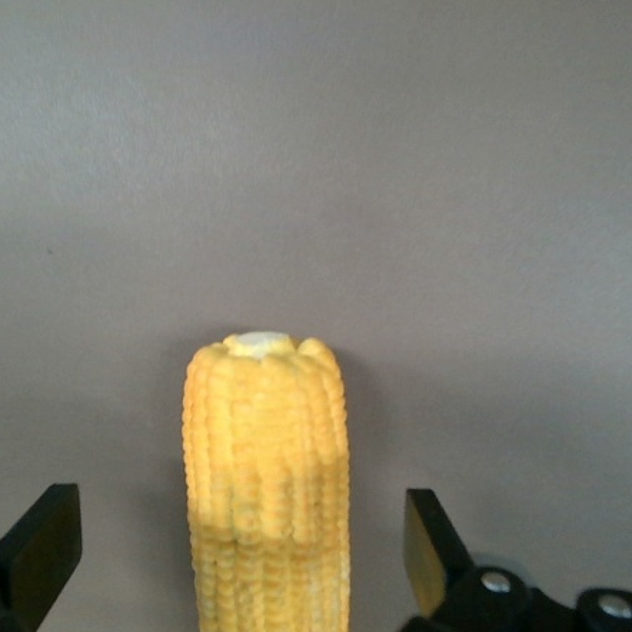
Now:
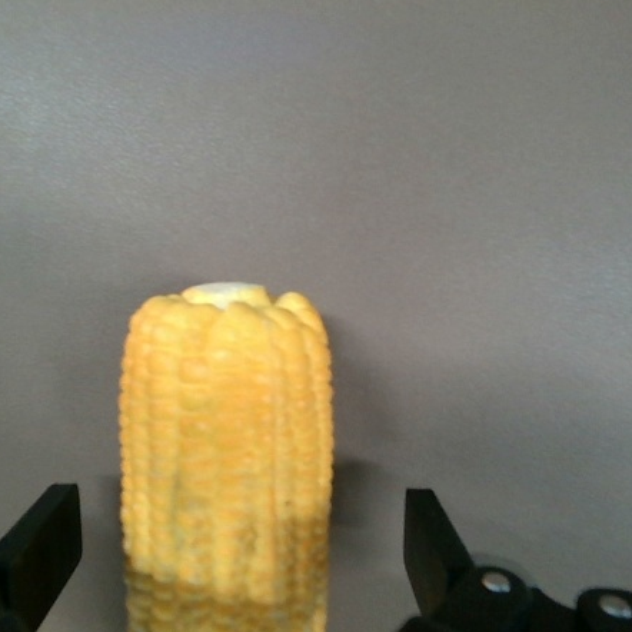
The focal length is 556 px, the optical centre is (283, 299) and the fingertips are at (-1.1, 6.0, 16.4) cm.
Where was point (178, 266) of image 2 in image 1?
[218, 315]
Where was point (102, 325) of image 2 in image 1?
[160, 364]
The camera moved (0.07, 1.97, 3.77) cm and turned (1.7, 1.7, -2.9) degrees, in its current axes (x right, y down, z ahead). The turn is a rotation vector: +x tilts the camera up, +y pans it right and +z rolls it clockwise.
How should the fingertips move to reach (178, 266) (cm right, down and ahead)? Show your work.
Same point in image 1: (218, 315)
Lens distortion: small
Without the rotation = (218, 315) rotated by (-1.7, -1.7, 2.9) degrees = (200, 328)
Parallax in y = 328 - 266 = 62 px
Pixels from centre = 328 - 299 = 29 px
Depth = (focal length * move down - pixels from centre * move ahead) / parallax = (556 * 1.97 - 29 * 3.77) / 62 = (1095.32 - 109.33) / 62 = 985.99 / 62 = 15.9 cm
Right of the camera = (x - centre x) * depth / focal length = (178 - 283) * 15.9 / 556 = -3.0 cm
Down from the camera = (y - centre y) * depth / focal length = (266 - 299) * 15.9 / 556 = -0.9 cm
From the fingertips = (right, down, depth) - fingertips = (-3.0, -0.9, 15.9) - (-1.1, 6.0, 16.4) = (-1.9, -6.9, -0.5) cm
Between the fingers? no
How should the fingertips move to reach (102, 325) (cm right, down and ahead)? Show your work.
Same point in image 1: (160, 364)
Lens distortion: small
Without the rotation = (160, 364) rotated by (-1.7, -1.7, 2.9) degrees = (138, 374)
Parallax in y = 374 - 325 = 49 px
Pixels from centre = 374 - 299 = 75 px
Depth = (focal length * move down - pixels from centre * move ahead) / parallax = (556 * 1.97 - 75 * 3.77) / 49 = (1095.32 - 282.75) / 49 = 812.57 / 49 = 16.6 cm
Right of the camera = (x - centre x) * depth / focal length = (102 - 283) * 16.6 / 556 = -5.4 cm
Down from the camera = (y - centre y) * depth / focal length = (325 - 299) * 16.6 / 556 = 0.8 cm
From the fingertips = (right, down, depth) - fingertips = (-5.4, 0.8, 16.6) - (-1.1, 6.0, 16.4) = (-4.3, -5.2, 0.2) cm
Between the fingers? no
